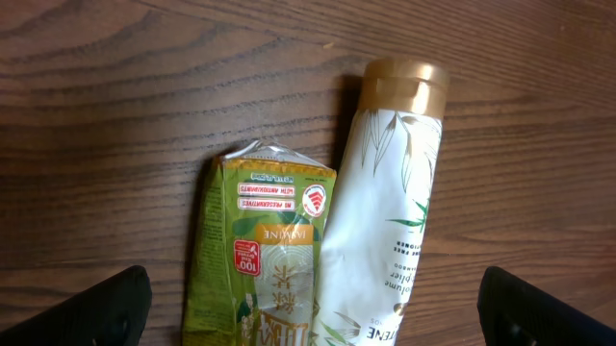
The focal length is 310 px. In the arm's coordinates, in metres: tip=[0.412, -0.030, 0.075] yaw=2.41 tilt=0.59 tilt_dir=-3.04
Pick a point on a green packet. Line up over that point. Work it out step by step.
Green packet: pixel (268, 185)
Going straight down, the gripper lands at: (269, 251)
Gap right in the image ≈ 0.001 m
Gap up in the image ≈ 0.028 m
Image right, in the arm's axes = (cos(yaw), sin(yaw)) = (cos(2.41), sin(2.41)) = (-0.744, 0.668)
Image up, in the arm's axes = (-sin(yaw), cos(yaw)) = (-0.668, -0.744)
Move = gap right × image right + gap up × image up = 0.001 × (-0.744, 0.668) + 0.028 × (-0.668, -0.744) = (-0.019, -0.020) m
Target = tip + move = (0.412, -0.030) + (-0.019, -0.020) = (0.393, -0.050) m
Length of the move = √((-0.019)² + (-0.020)²) = 0.028 m
Lined up before the move (within 0.02 m)? 0.028 ≥ 0.02, so no
